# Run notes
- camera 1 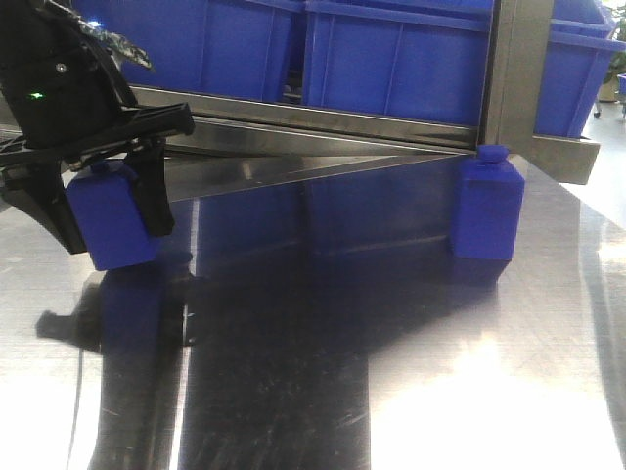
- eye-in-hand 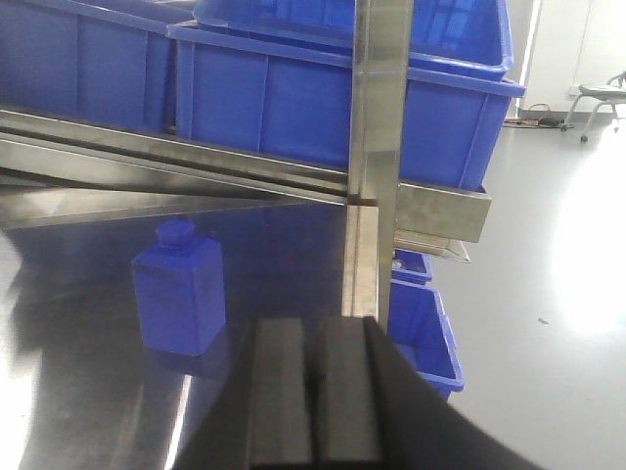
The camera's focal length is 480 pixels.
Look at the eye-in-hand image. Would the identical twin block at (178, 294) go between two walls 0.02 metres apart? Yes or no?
No.
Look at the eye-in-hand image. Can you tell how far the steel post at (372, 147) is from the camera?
0.589 metres.
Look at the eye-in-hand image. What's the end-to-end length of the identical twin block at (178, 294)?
0.095 metres.
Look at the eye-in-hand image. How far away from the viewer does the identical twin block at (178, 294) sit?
0.320 metres.
